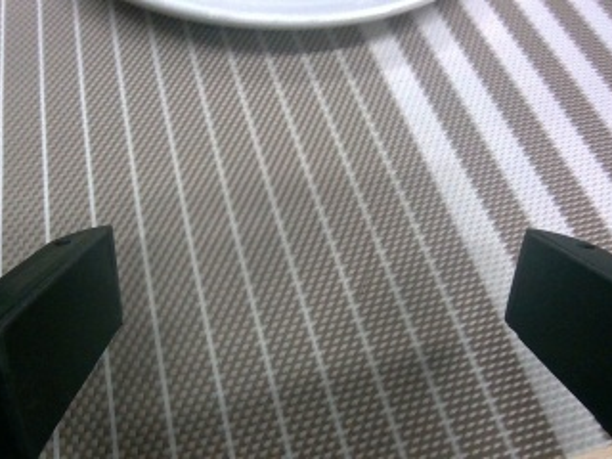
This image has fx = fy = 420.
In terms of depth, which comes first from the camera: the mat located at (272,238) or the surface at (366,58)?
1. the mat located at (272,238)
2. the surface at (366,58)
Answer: 1
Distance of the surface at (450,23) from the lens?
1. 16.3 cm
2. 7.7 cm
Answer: 1
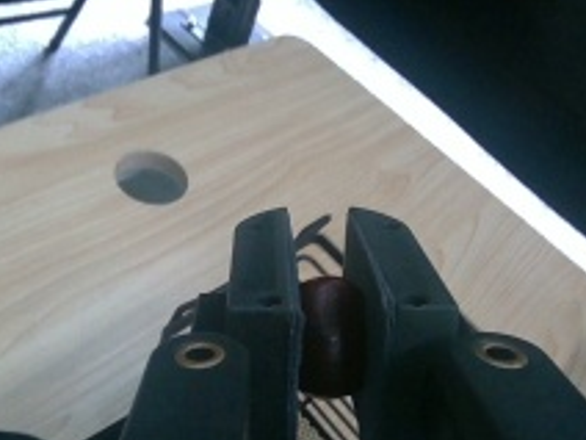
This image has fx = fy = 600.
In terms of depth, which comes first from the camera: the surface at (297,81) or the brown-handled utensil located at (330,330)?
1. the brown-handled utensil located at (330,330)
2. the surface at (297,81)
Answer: 1
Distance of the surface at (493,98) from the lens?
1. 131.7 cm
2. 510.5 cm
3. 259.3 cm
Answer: 1
